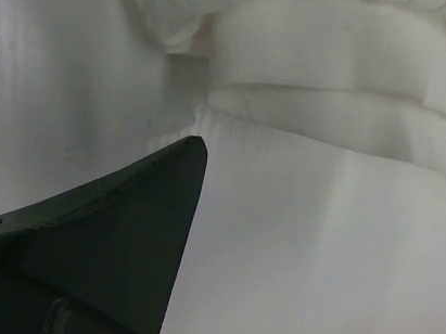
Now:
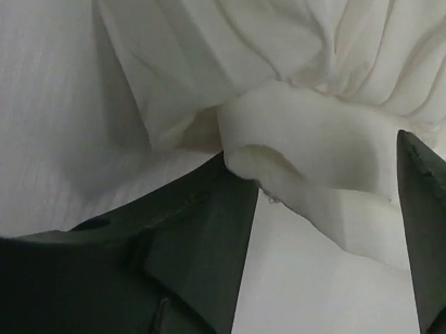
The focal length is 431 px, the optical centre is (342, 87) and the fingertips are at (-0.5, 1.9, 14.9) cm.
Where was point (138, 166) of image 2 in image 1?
[161, 66]
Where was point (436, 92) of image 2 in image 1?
out of view
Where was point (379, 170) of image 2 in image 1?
[409, 73]
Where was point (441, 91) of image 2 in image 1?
out of view
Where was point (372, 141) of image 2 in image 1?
[400, 43]
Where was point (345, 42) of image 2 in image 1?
out of view
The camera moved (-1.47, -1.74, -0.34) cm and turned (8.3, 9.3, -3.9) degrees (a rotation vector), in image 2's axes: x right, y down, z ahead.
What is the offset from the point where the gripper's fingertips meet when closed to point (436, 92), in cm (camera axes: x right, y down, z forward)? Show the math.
Match in image 1: out of view, so can't triangulate
Depth by eye: about 16.6 cm
Right of the camera = (x - centre x) * depth / focal length = (436 - 342) * 16.6 / 431 = 3.6 cm
Down from the camera = (y - centre y) * depth / focal length = (92 - 87) * 16.6 / 431 = 0.2 cm
From the fingertips = (right, down, depth) - fingertips = (3.6, 0.2, 16.6) - (-0.5, 1.9, 14.9) = (4.1, -1.7, 1.7) cm
Between the fingers? no
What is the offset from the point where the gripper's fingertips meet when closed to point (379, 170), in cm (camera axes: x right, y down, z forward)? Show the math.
Match in image 1: (409, 73)
Lens distortion: small
With the camera's turn undone = (409, 73) rotated by (-8.3, -9.3, 3.9) degrees = (337, 138)
Parallax in x = 337 - 379 = -42 px
Pixels from centre = 337 - 342 = -5 px
Depth = (focal length * move right - pixels from centre * move ahead) / parallax = (431 * (-1.47) - (-5) * (-0.34)) / (-42) = (-633.57 - 1.7) / (-42) = -635.27 / (-42) = 15.1 cm
Right of the camera = (x - centre x) * depth / focal length = (379 - 342) * 15.1 / 431 = 1.3 cm
Down from the camera = (y - centre y) * depth / focal length = (170 - 87) * 15.1 / 431 = 2.9 cm
From the fingertips = (right, down, depth) - fingertips = (1.3, 2.9, 15.1) - (-0.5, 1.9, 14.9) = (1.8, 1.0, 0.2) cm
Between the fingers? yes
